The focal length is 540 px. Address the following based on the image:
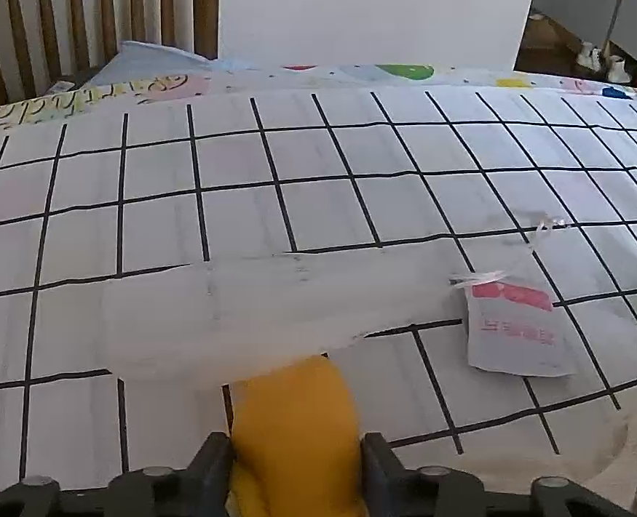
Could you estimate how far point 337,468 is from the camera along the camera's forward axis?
5.14 inches

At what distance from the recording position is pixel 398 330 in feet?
0.706

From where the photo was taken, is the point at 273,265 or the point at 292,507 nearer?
the point at 292,507

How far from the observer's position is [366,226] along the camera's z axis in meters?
0.255

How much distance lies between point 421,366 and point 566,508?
0.413 ft

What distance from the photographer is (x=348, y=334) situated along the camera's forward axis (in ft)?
0.694

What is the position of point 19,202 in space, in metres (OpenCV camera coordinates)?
(-0.153, -0.032, 0.251)

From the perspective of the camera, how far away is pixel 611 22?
2152 millimetres

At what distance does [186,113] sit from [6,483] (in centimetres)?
22.9

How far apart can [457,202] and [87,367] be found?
19.2 cm

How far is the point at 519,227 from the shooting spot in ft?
0.872

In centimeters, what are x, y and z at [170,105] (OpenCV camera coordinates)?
(-8.9, -9.6, 31.8)

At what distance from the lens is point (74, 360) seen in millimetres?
193

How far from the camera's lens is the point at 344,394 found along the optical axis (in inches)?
5.84

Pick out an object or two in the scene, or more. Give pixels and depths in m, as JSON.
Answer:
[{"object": "grid-patterned tablecloth", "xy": [10, 239], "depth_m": 0.233}]

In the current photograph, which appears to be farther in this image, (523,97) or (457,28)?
(457,28)

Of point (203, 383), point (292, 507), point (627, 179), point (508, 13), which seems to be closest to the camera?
point (292, 507)

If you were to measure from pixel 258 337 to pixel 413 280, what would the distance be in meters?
0.073
